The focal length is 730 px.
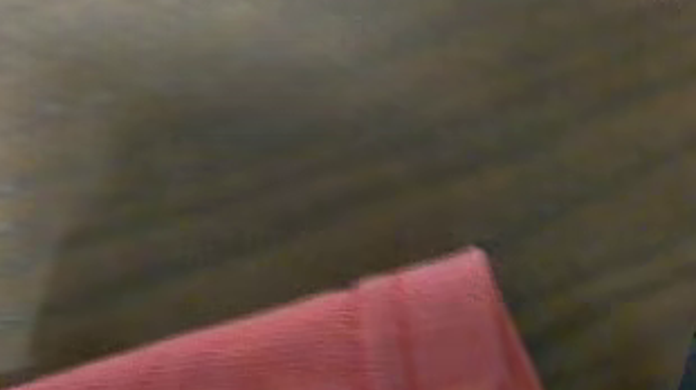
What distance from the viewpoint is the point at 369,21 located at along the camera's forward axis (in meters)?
0.123

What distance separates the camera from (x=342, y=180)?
0.388 ft

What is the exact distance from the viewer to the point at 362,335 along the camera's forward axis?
0.367 feet

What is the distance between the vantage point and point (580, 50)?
0.396 feet

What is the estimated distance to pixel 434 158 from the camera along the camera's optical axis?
0.118 meters

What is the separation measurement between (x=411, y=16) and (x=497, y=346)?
0.055m

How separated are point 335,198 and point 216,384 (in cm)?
3.4

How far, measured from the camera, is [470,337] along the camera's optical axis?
0.366ft

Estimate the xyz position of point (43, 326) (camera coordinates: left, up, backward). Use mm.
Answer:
(48, -21, -116)

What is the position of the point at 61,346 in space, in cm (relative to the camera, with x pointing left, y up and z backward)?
(4.5, -2.4, -11.5)

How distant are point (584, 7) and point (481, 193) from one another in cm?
3.7

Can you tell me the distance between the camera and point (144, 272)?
0.117m

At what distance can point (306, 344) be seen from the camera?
0.112 meters

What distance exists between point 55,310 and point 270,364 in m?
0.036

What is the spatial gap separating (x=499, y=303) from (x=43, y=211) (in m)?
0.075

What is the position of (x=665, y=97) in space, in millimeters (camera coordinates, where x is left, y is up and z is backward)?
(-51, 16, -119)

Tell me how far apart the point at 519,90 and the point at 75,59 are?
0.076 metres

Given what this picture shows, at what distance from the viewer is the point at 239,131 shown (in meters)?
0.120
